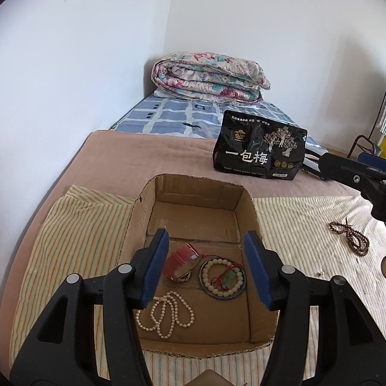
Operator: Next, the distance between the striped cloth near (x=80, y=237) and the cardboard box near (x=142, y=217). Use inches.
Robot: 4.6 inches
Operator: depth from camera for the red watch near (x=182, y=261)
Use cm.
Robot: 20.3 centimeters
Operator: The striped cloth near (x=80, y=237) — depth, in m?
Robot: 0.255 meters
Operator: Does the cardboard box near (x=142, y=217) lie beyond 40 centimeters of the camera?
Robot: no
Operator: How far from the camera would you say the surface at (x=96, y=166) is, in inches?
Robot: 16.0 inches
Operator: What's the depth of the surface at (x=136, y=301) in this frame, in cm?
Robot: 6.5 centimeters
